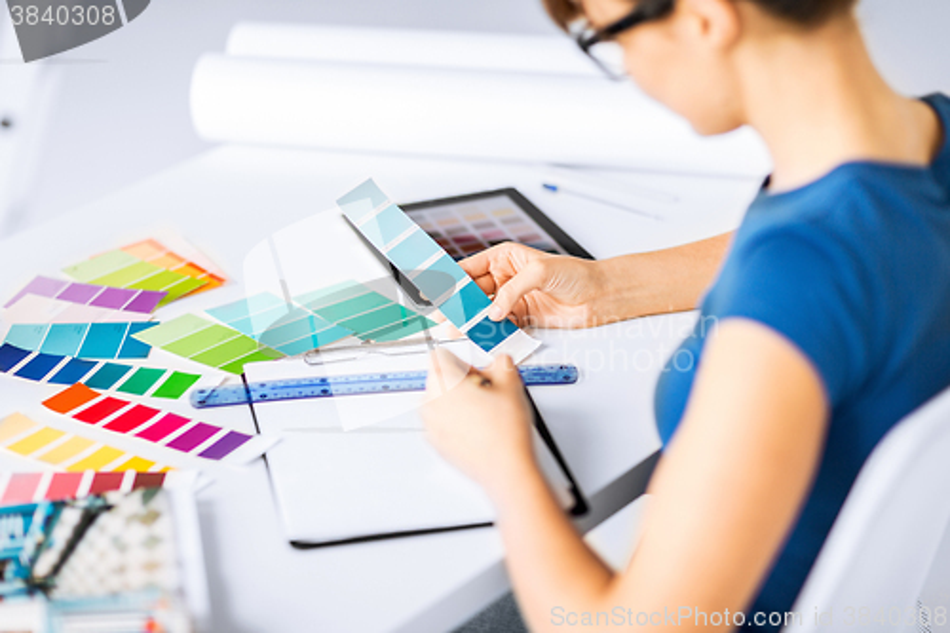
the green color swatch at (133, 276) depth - 108 centimeters
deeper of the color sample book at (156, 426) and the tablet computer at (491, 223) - the tablet computer
